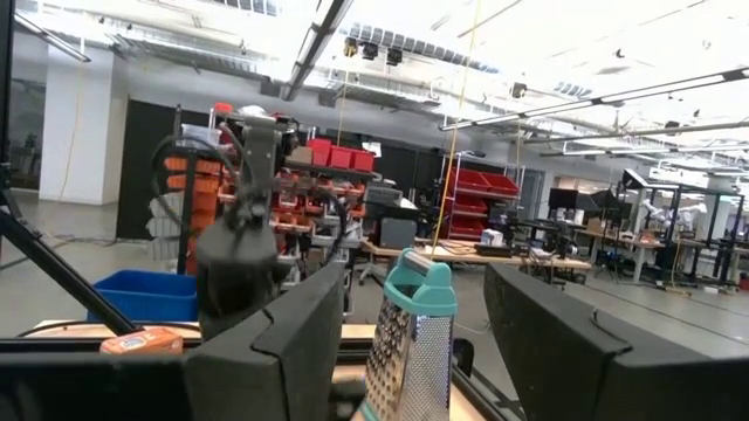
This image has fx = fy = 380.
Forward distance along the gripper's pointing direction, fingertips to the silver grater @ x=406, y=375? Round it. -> 30 centimeters
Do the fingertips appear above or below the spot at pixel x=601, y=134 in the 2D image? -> below
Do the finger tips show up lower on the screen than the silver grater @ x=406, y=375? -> no
